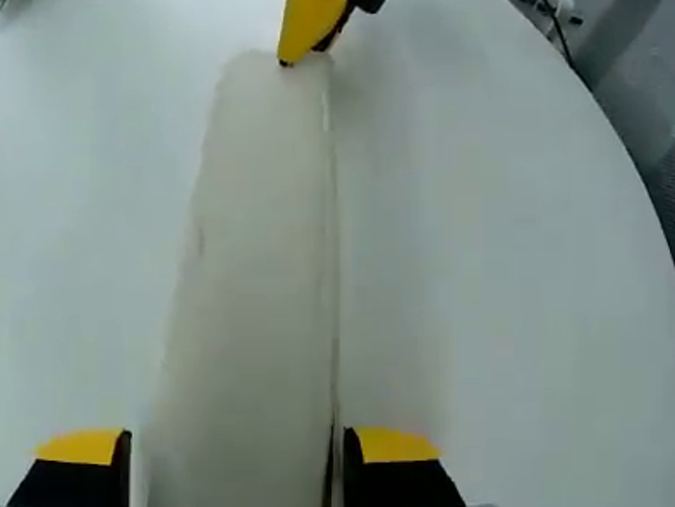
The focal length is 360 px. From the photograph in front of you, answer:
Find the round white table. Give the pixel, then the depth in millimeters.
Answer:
(486, 296), 158 millimeters

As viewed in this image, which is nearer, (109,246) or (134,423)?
(134,423)

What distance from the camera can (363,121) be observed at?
0.197 metres

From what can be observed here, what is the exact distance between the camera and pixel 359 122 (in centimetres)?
19.6

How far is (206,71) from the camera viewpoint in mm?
213

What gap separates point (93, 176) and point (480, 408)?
0.232 meters

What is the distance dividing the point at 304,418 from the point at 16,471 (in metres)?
0.149

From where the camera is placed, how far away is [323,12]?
0.160m

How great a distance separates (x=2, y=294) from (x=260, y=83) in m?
0.182

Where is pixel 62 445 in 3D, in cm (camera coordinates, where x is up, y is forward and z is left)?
(-5.3, 6.6, 7.0)

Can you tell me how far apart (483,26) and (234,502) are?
0.378 metres

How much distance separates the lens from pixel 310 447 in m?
0.096

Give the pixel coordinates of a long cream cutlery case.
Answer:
(246, 279)

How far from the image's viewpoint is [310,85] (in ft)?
0.541

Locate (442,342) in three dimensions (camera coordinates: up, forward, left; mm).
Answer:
(-37, 147, -46)

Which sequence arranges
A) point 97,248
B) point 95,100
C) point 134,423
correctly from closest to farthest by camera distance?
1. point 134,423
2. point 97,248
3. point 95,100

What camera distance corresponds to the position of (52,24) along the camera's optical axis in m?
0.270

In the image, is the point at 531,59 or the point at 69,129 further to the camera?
the point at 531,59

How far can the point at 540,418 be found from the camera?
0.135 metres
